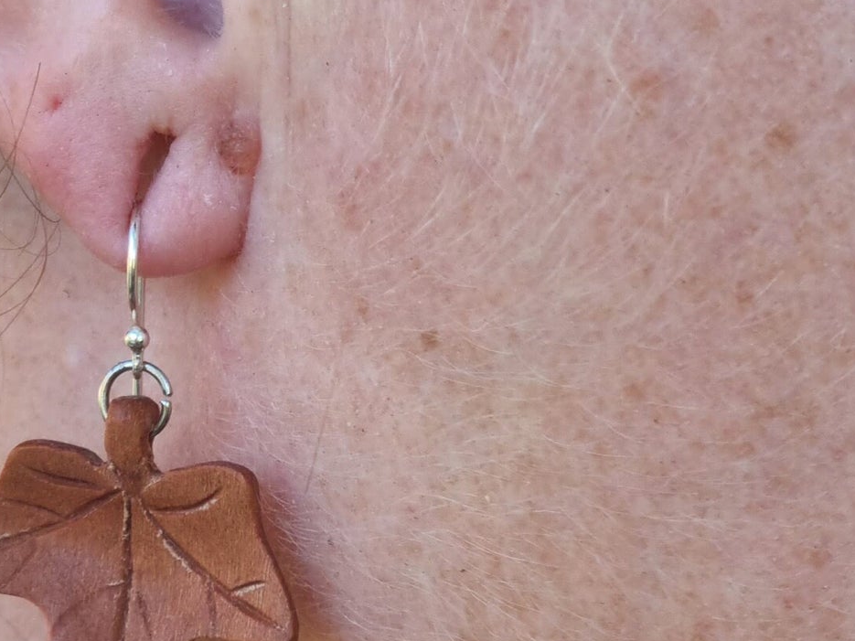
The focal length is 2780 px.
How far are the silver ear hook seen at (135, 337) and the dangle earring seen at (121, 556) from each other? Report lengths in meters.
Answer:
Straight line: 0.017m.
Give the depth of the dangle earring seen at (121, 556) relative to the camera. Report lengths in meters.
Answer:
Its depth is about 0.207m.
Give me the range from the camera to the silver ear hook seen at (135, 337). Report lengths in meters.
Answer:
It's roughly 0.210m from the lens.
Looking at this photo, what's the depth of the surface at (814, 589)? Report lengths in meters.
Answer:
About 0.197m.
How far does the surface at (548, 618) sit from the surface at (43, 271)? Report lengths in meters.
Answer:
I get 0.050m.
